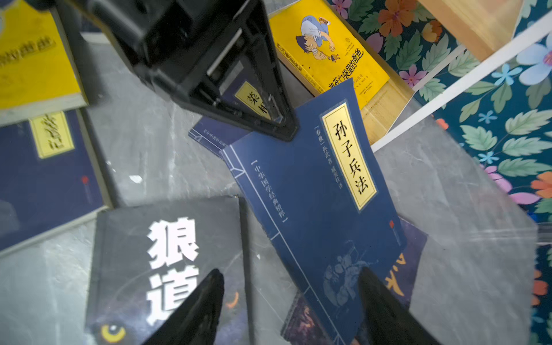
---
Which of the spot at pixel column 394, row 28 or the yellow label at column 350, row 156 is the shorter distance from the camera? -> The yellow label at column 350, row 156
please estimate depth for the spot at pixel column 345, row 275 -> ~169 mm
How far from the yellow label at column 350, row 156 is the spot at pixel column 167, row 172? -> ~227 mm
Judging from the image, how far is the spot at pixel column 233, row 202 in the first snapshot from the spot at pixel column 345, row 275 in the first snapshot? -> ~143 mm
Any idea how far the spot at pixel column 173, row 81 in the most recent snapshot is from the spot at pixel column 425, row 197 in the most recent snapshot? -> ~435 mm
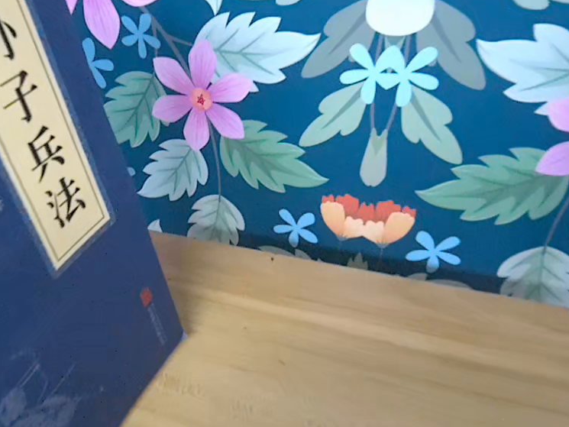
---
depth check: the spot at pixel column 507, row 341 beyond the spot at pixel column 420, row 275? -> No
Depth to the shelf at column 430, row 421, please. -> ~226 mm
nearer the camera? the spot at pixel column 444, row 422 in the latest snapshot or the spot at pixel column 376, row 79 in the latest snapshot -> The spot at pixel column 444, row 422 in the latest snapshot
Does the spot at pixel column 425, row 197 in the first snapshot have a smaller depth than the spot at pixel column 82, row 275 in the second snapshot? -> No
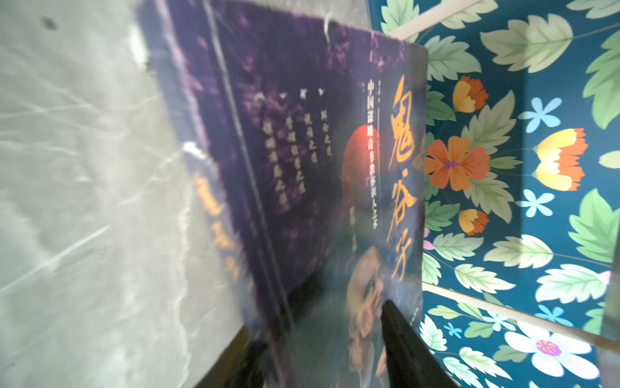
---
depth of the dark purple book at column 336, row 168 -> ~87 mm
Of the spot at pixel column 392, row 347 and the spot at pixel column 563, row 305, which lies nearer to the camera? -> The spot at pixel column 392, row 347
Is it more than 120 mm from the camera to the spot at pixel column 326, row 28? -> No
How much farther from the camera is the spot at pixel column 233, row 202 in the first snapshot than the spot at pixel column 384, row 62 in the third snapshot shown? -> 131 mm
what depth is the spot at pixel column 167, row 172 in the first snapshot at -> ~252 mm
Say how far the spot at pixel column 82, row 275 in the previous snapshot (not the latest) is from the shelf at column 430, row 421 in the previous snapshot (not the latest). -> ~150 mm
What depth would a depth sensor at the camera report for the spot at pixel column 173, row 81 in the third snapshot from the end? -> ~87 mm
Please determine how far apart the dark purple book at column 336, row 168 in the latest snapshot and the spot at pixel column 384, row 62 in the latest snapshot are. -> ~59 mm
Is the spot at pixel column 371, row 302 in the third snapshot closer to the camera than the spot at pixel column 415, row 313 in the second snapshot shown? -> Yes
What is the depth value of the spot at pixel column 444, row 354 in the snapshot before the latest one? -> ~253 mm
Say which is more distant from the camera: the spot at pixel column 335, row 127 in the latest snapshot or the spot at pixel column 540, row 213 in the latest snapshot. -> The spot at pixel column 540, row 213 in the latest snapshot
